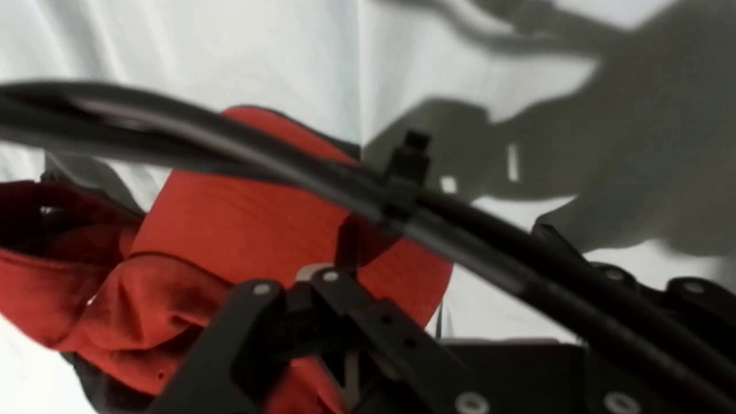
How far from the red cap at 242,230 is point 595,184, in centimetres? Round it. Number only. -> 13
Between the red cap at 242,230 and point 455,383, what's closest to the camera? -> point 455,383
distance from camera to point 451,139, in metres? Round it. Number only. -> 0.16
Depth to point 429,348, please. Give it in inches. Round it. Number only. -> 3
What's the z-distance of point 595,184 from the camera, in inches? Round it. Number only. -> 6
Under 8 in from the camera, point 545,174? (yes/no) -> Yes
